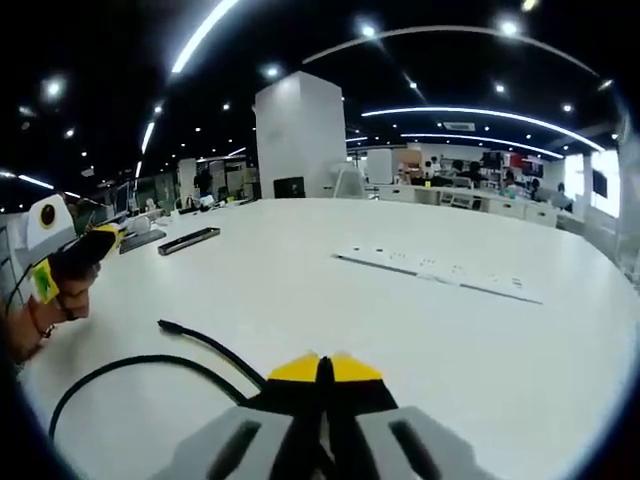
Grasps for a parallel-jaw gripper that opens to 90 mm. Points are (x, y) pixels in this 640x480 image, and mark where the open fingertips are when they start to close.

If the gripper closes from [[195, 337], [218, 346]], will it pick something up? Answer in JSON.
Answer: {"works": false, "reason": "too_narrow"}

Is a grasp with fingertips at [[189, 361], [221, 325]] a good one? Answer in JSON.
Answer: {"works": true}

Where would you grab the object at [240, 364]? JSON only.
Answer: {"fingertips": [[195, 352], [216, 332]]}

